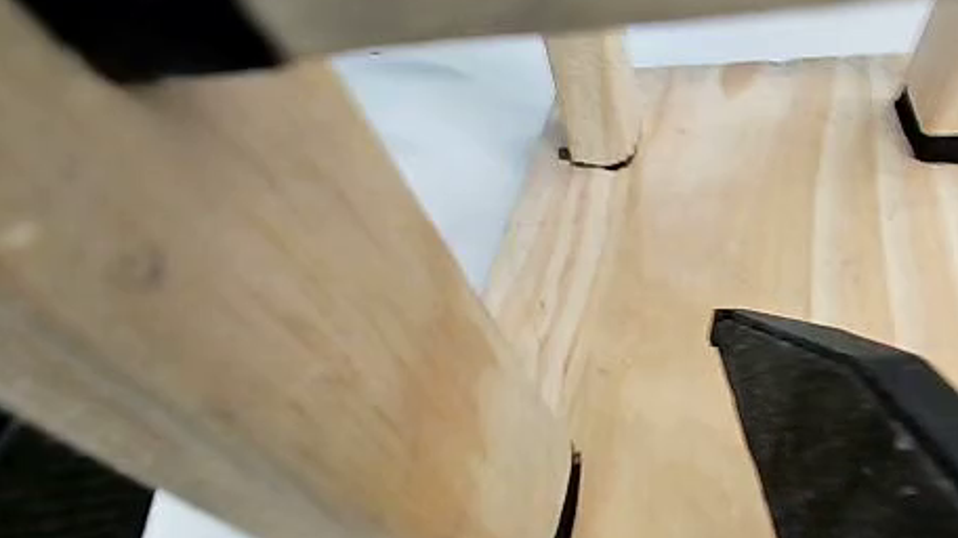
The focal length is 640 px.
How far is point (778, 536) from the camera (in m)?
0.08
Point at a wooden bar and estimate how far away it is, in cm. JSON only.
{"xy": [589, 66], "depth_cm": 20.3}
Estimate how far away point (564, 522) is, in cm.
12.1
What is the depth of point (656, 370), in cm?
14.0
